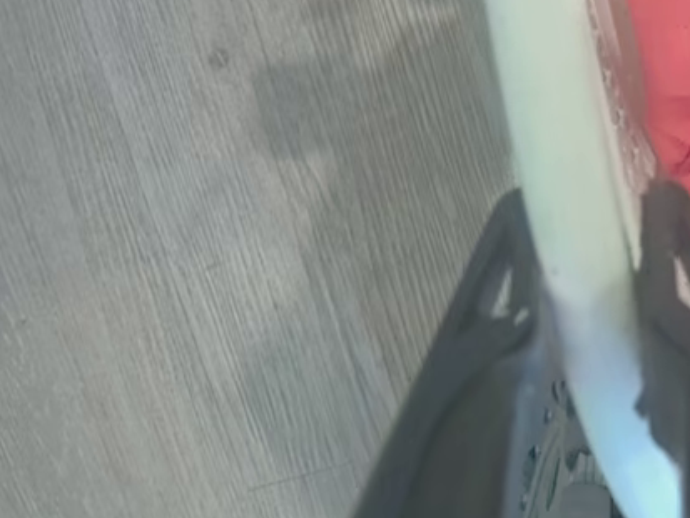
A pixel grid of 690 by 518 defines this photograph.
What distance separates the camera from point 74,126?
47.5cm

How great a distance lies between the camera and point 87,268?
0.495m

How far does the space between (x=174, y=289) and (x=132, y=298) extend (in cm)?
2.2

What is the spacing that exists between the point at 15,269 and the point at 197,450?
5.27 inches

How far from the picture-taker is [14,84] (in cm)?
47.6

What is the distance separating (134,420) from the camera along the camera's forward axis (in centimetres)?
51.5

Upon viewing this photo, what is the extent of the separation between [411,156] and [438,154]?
14 millimetres

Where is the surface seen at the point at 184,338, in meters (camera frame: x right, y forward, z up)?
(-0.079, 0.495, -0.039)

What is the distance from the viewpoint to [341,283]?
468 mm

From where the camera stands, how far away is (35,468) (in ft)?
1.760

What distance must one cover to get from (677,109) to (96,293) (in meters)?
0.371

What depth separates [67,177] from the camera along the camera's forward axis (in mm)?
483

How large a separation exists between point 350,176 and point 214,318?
0.343 feet

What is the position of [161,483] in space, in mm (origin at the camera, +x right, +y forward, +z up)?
(-92, 523, -118)

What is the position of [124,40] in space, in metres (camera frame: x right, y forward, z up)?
(-0.109, 0.457, 0.112)

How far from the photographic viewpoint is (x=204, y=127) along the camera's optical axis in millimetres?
460

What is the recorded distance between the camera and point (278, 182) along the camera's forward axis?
1.508ft

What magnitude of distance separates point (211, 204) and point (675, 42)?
32.2 cm
